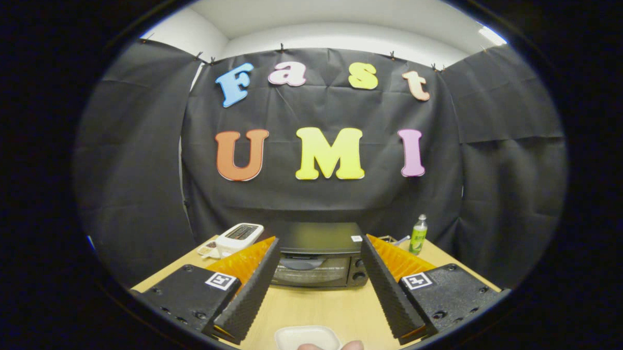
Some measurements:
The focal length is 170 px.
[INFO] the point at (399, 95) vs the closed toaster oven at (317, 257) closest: The closed toaster oven at (317, 257).
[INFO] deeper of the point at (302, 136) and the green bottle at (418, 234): The point at (302, 136).
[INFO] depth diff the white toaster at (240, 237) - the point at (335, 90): -39.9cm.
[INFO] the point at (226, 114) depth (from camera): 89.0cm.
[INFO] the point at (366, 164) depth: 84.1cm.
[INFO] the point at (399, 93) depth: 87.6cm.
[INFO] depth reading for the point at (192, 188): 83.7cm.
